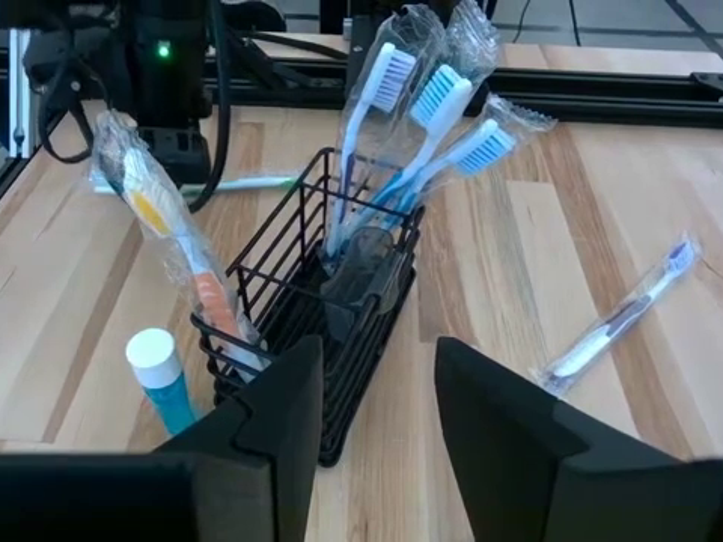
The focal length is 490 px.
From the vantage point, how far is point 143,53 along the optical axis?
0.967 feet

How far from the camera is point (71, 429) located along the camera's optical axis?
282 mm

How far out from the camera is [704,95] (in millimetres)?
550

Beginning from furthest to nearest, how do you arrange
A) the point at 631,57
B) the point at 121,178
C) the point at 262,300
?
the point at 631,57
the point at 262,300
the point at 121,178

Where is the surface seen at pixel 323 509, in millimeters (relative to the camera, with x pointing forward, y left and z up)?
(264, 21, -130)

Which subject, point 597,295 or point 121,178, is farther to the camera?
point 597,295

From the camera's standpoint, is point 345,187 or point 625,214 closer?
point 345,187

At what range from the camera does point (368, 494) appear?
0.889 ft

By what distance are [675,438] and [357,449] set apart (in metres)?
0.193

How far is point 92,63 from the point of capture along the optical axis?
0.294 m

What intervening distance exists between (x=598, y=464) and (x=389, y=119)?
20.5 cm

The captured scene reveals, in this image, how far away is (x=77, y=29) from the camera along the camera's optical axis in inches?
11.30

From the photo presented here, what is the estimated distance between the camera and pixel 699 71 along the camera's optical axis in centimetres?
56.6

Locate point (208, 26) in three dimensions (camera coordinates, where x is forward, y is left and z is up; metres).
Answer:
(0.317, 0.102, 0.162)

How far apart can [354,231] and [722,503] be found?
261 millimetres

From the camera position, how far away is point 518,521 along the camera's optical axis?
6.8 cm
